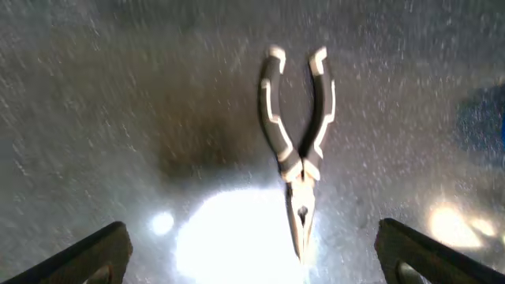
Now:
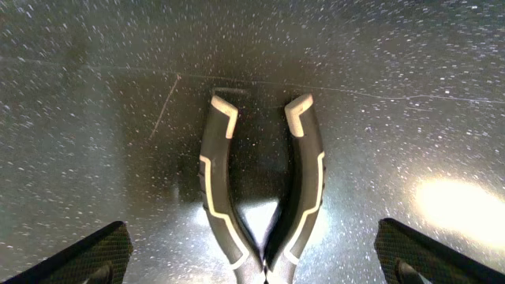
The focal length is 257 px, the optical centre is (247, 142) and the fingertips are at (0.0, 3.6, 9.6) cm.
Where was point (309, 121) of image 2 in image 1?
[325, 66]
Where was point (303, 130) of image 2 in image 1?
[323, 70]
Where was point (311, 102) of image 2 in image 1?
[326, 55]
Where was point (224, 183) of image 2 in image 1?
[277, 100]
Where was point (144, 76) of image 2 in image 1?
[226, 40]
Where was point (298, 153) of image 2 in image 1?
[319, 86]
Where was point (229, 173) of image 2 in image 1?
[278, 98]
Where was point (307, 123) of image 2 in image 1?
[324, 67]
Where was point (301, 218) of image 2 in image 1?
[323, 124]
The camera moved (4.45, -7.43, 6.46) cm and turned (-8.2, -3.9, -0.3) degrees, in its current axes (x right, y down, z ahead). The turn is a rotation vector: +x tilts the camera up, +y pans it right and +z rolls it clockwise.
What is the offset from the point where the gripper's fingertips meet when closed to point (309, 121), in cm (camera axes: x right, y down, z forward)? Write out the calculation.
In image 1: (325, 66)
Lens distortion: small
Corrected for the turn = (325, 66) rotated by (8.2, 3.9, 0.3) degrees = (350, 22)
Shift in y = 22 - 121 = -99 px
Pixels from centre = 22 - 142 = -120 px
Depth = (focal length * move down - pixels from centre * move ahead) / shift = (257 * (-7.43) - (-120) * 6.46) / (-99) = (-1909.51 - (-775.2)) / (-99) = -1134.31 / (-99) = 11.5 cm
Right of the camera = (x - centre x) * depth / focal length = (309 - 247) * 11.5 / 257 = 2.8 cm
Down from the camera = (y - centre y) * depth / focal length = (121 - 142) * 11.5 / 257 = -0.9 cm
From the fingertips = (right, down, depth) - fingertips = (2.8, -0.9, 11.5) - (0.0, 3.6, 9.6) = (2.8, -4.5, 1.9) cm
Is that point where the fingertips would close? no
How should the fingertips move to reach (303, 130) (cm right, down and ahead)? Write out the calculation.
In image 1: (323, 70)
Lens distortion: small
Corrected for the turn = (323, 70) rotated by (8.2, 3.9, 0.3) degrees = (348, 27)
Shift in y = 27 - 130 = -103 px
Pixels from centre = 27 - 142 = -115 px
Depth = (focal length * move down - pixels from centre * move ahead) / shift = (257 * (-7.43) - (-115) * 6.46) / (-103) = (-1909.51 - (-742.9)) / (-103) = -1166.61 / (-103) = 11.3 cm
Right of the camera = (x - centre x) * depth / focal length = (303 - 247) * 11.3 / 257 = 2.5 cm
Down from the camera = (y - centre y) * depth / focal length = (130 - 142) * 11.3 / 257 = -0.5 cm
From the fingertips = (right, down, depth) - fingertips = (2.5, -0.5, 11.3) - (0.0, 3.6, 9.6) = (2.5, -4.1, 1.7) cm
Is that point where the fingertips would close? no
